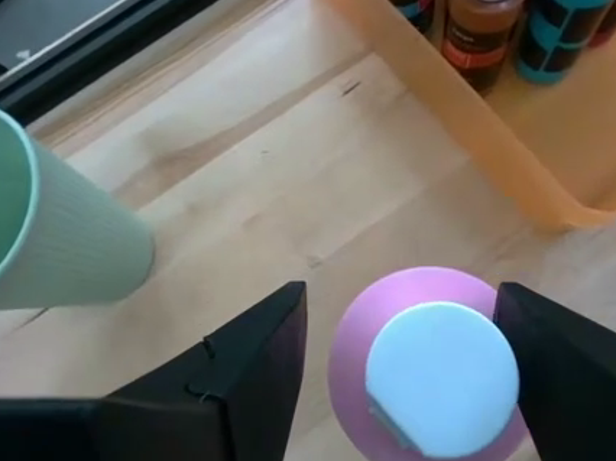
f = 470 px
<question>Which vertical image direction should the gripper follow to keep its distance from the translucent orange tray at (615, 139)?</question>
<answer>down</answer>
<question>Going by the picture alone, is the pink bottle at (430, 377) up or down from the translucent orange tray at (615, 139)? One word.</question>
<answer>down</answer>
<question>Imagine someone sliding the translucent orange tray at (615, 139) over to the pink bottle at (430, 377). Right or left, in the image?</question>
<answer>left</answer>
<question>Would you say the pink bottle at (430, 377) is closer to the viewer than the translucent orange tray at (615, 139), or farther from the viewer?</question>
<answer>closer</answer>
